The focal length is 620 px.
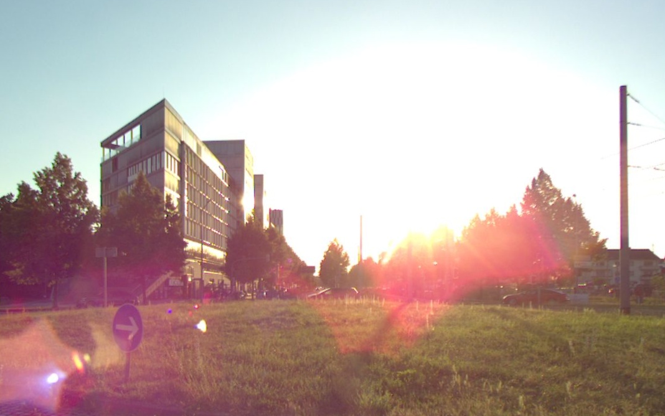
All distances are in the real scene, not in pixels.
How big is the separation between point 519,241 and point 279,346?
6719cm

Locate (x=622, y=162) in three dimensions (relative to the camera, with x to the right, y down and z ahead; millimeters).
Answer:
(10740, -1555, 25329)

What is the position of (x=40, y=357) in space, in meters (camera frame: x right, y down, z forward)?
(-4.70, 2.32, 9.36)

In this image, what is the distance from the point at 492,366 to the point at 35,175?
52202mm

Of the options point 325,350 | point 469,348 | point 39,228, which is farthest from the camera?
point 39,228

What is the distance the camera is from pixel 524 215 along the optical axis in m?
77.8

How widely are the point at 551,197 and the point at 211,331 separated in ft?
221

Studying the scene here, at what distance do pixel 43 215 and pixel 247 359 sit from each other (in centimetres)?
4618

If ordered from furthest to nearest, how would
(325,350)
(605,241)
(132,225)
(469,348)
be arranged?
(605,241), (132,225), (469,348), (325,350)

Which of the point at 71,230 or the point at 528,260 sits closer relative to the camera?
the point at 71,230

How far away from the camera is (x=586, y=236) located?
246 ft

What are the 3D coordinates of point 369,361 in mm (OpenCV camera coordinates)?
(500, 2068, 8609)

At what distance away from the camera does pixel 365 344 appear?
1053cm

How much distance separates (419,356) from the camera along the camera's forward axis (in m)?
8.79

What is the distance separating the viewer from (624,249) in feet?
82.1

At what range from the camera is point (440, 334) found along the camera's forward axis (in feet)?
40.7

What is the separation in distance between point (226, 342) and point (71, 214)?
45420mm

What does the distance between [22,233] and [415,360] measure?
47.8 m

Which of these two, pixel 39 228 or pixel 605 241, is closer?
pixel 39 228

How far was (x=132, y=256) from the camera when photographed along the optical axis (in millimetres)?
54782

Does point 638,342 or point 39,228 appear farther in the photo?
point 39,228

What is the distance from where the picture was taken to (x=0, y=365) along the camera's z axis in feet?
27.2

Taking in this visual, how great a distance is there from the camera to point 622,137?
25485mm
